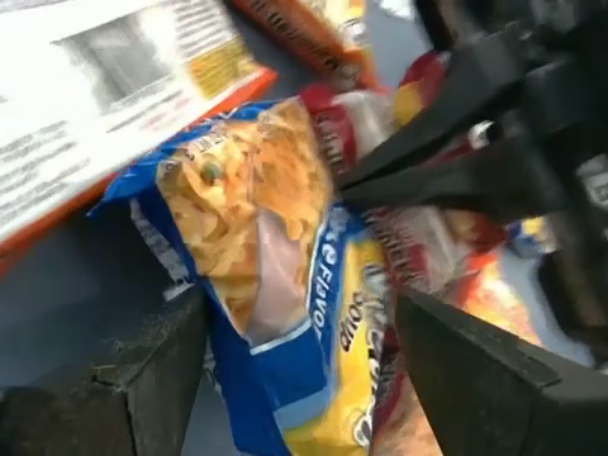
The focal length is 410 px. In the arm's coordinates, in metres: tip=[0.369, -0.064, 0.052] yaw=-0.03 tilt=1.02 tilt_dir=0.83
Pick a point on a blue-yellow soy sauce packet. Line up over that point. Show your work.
Blue-yellow soy sauce packet: pixel (262, 241)
Where the gripper would land: (296, 304)
Error right in the image ~ -0.011 m
Error up in the image ~ 0.016 m
Image right, in the arm's axes = (cos(yaw), sin(yaw)) = (cos(-0.03), sin(-0.03)) = (1.000, -0.030)
Image up, in the arm's axes = (-sin(yaw), cos(yaw)) = (0.030, 1.000)
Move = error right * image right + error up * image up = -0.011 * (1.000, -0.030) + 0.016 * (0.030, 1.000) = (-0.011, 0.016) m
Goal = tip + move = (0.369, -0.064) + (-0.011, 0.016) = (0.358, -0.048) m
Length of the move = sqrt((-0.011)**2 + 0.016**2) = 0.019 m
Lined up before the move (within 0.02 m)? 0.019 < 0.02, so yes
